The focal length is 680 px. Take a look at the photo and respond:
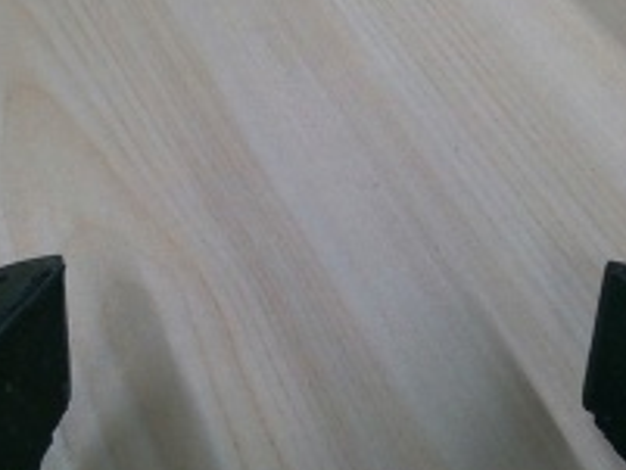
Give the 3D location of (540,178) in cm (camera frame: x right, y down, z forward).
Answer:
(4.3, -1.1, 13.4)

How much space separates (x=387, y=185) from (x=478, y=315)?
0.098 feet

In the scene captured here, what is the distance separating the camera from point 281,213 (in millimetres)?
128

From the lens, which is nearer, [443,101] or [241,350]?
[241,350]

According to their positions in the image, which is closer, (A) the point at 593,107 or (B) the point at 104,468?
(B) the point at 104,468

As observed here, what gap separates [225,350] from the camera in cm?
11.6

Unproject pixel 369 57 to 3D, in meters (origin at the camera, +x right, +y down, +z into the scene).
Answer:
(0.012, -0.038, 0.145)

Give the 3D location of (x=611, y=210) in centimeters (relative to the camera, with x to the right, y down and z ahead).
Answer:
(5.6, -0.5, 13.2)

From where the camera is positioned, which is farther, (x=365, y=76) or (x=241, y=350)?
(x=365, y=76)

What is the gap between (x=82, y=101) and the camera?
137mm

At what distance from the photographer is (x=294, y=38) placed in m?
0.147

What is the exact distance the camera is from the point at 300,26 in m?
0.148

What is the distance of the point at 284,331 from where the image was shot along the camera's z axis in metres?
0.118

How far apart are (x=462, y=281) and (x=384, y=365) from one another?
0.021m

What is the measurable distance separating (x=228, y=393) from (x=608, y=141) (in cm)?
8.9

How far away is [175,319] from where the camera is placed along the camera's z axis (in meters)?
0.117

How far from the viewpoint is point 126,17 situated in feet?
0.484

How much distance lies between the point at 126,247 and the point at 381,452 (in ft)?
0.189

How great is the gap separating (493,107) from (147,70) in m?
0.072

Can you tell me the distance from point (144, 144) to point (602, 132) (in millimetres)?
91

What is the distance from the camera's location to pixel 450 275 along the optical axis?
4.89 inches
